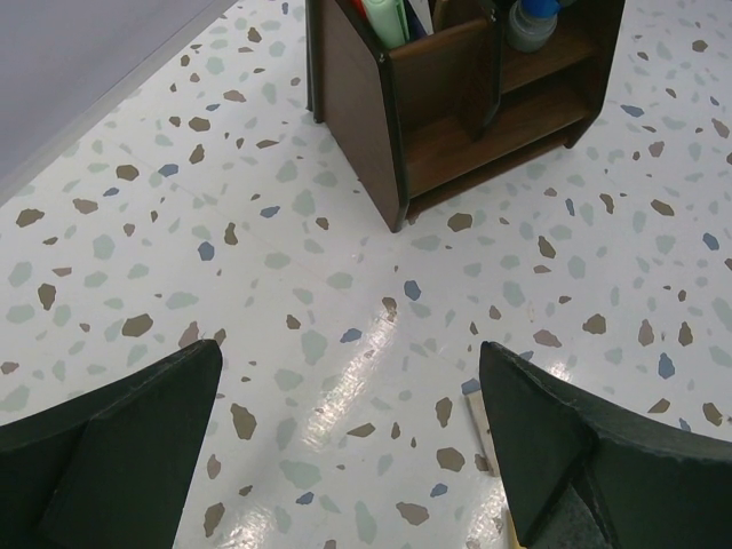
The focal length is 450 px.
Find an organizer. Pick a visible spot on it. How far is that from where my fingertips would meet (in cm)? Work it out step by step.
Where the fingertips would meet: pixel (348, 351), depth ≈ 14.8 cm
Organizer: pixel (430, 117), depth ≈ 32.3 cm
Ahead = object depth − fingertip depth = 32.3 − 14.8 = 17.5 cm
Right of the fingertips ≈ 5.0 cm
Down from the fingertips ≈ -14.1 cm
Distance = √(ahead² + right² + down²) = √(17.5² + 5.0² + (-14.1)²) = 23.0 cm
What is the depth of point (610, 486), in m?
0.069
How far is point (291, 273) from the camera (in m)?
0.333
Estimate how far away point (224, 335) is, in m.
0.314
